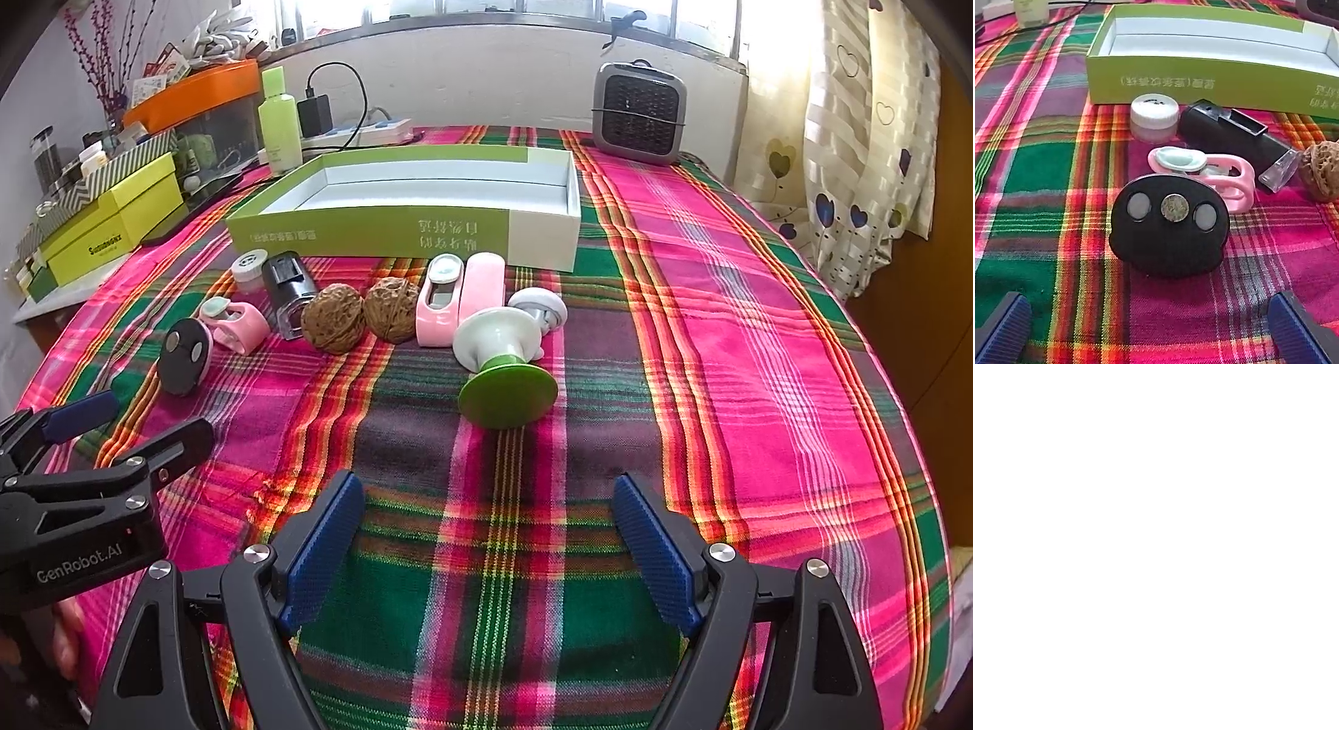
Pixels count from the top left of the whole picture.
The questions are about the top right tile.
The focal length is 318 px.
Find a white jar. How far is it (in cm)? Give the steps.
Pixel: (1154, 116)
Opposite edges: (1130, 117), (1178, 119)
Apparent size = √((1178 - 1130)² + (119 - 117)²) = 48 px
Actual size ≈ 2.7 cm
Distance from the camera = focal length × actual size / apparent size = 318 × 2.7 / 48 = 17.9 cm
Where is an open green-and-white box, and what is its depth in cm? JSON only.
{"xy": [1233, 65], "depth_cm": 17.6}
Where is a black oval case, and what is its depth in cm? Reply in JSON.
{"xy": [1170, 232], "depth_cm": 11.7}
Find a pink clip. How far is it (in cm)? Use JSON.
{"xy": [1210, 173], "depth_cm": 13.9}
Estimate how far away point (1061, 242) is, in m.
0.134
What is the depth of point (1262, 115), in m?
0.199
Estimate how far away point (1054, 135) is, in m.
0.183
